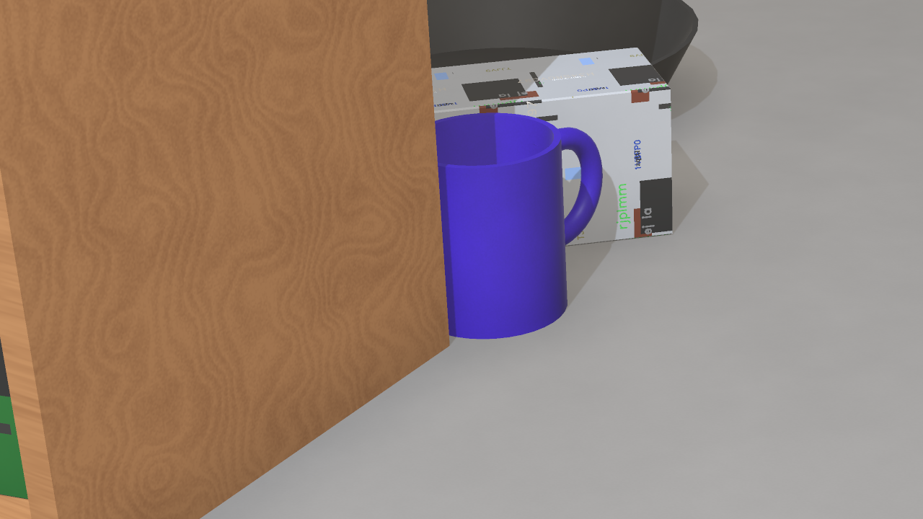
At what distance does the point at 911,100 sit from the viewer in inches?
41.59

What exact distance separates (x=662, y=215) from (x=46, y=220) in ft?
1.229

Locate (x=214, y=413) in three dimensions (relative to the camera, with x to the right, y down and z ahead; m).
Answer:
(-0.089, 0.056, 0.687)

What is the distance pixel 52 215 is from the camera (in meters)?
0.602

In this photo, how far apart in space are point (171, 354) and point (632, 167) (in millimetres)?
298

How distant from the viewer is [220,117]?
659 millimetres

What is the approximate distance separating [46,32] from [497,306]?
278 mm

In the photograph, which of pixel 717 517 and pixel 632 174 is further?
pixel 632 174

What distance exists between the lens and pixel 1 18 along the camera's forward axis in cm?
56.9

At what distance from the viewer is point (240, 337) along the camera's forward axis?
69.1 centimetres

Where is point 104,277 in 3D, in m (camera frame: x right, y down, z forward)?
(-0.117, 0.006, 0.627)

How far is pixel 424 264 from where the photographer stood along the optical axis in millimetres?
781

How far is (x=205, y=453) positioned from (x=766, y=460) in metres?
0.206

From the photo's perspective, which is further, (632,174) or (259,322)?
(632,174)

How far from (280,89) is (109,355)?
11.7 centimetres

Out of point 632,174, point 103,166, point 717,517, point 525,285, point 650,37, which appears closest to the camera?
point 103,166

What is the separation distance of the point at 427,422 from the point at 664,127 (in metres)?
0.212

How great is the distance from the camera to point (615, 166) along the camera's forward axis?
2.905ft

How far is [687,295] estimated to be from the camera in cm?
84.1

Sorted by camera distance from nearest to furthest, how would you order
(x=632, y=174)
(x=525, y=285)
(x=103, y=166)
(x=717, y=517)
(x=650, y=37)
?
(x=103, y=166), (x=717, y=517), (x=525, y=285), (x=632, y=174), (x=650, y=37)

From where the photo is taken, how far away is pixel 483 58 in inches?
45.59

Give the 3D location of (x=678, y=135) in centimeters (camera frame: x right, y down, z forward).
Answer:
(11.7, -6.7, 102.6)
